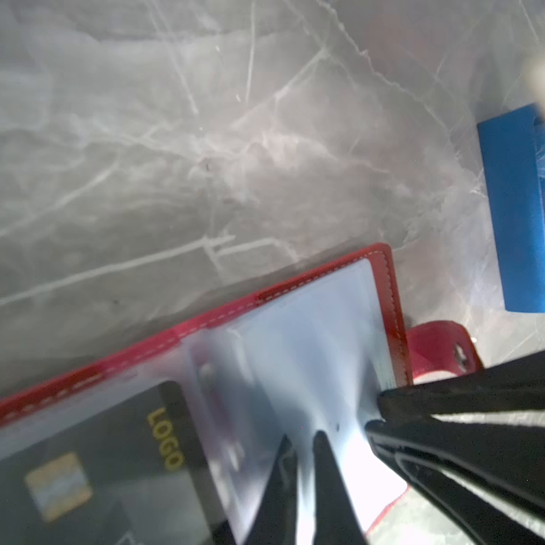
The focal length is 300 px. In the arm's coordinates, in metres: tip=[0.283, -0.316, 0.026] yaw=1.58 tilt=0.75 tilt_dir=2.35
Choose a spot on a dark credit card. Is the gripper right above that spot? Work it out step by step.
Dark credit card: at (103, 462)
Going straight down, the gripper lands at: (296, 429)
Offset right in the image ~ -0.055 m
Offset up in the image ~ 0.011 m (as if seen from straight overhead; perspective puts the point's pixel below the landing spot)
Image right, in the arm's axes = (cos(yaw), sin(yaw)) = (cos(1.58), sin(1.58)) = (-0.009, 1.000)
Image up, in the arm's axes = (-sin(yaw), cos(yaw)) = (-1.000, -0.009)
Move = offset right * image right + offset up * image up = -0.055 * (-0.009, 1.000) + 0.011 * (-1.000, -0.009) = (-0.011, -0.055) m
New position = tip + move = (0.283, -0.316) + (-0.011, -0.055) = (0.272, -0.371) m
Distance to move = sqrt((-0.011)**2 + (-0.055)**2) = 0.056 m
Lined up (within 0.02 m)? 0.056 >= 0.02, so no
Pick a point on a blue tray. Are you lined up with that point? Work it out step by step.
Blue tray: at (512, 211)
Going straight down, the gripper lands at: (296, 429)
Offset right in the image ~ 0.125 m
Offset up in the image ~ 0.082 m
Image right, in the arm's axes = (cos(yaw), sin(yaw)) = (cos(1.58), sin(1.58)) = (-0.009, 1.000)
Image up, in the arm's axes = (-sin(yaw), cos(yaw)) = (-1.000, -0.009)
Move = offset right * image right + offset up * image up = 0.125 * (-0.009, 1.000) + 0.082 * (-1.000, -0.009) = (-0.083, 0.124) m
New position = tip + move = (0.283, -0.316) + (-0.083, 0.124) = (0.200, -0.192) m
Distance to move = sqrt((-0.083)**2 + 0.124**2) = 0.149 m
Lined up (within 0.02 m)? 0.149 >= 0.02, so no
